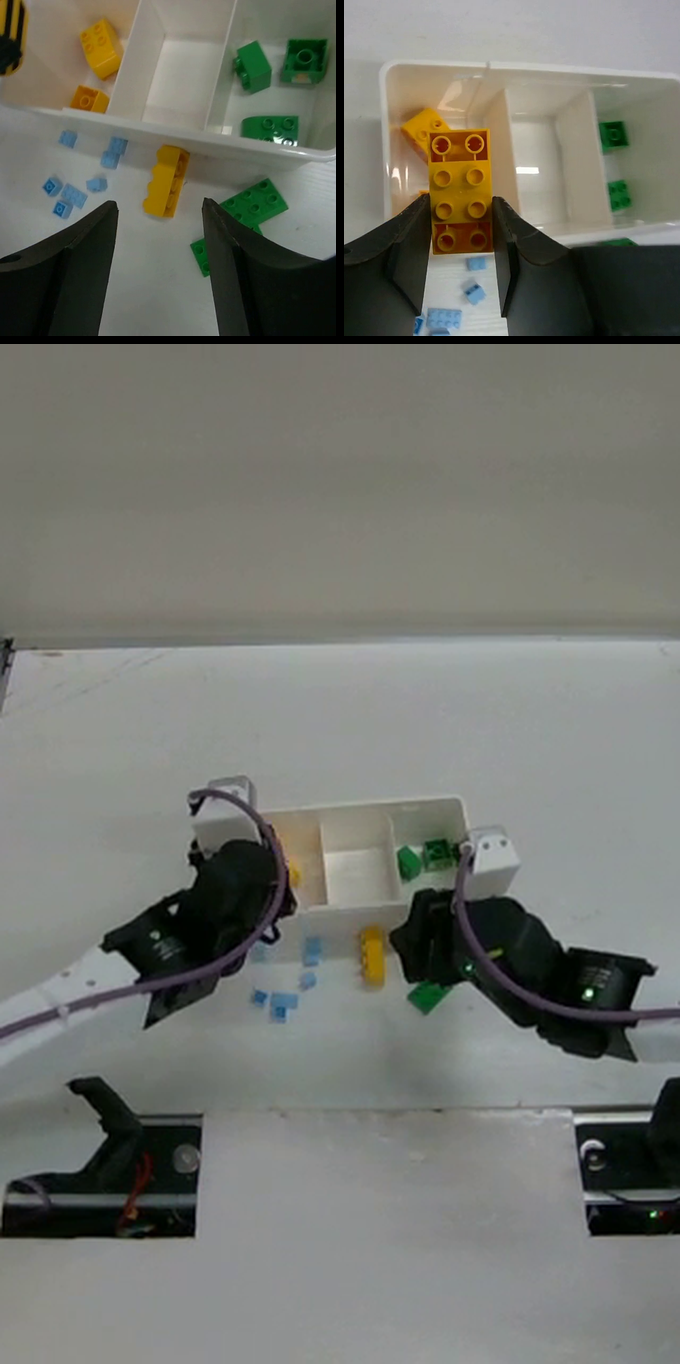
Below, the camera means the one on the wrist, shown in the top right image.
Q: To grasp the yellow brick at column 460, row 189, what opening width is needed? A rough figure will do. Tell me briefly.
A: The real width of the yellow brick at column 460, row 189 is roughly 0.03 meters.
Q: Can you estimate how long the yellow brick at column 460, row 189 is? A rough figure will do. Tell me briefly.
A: In real life, the yellow brick at column 460, row 189 is about 0.06 meters long.
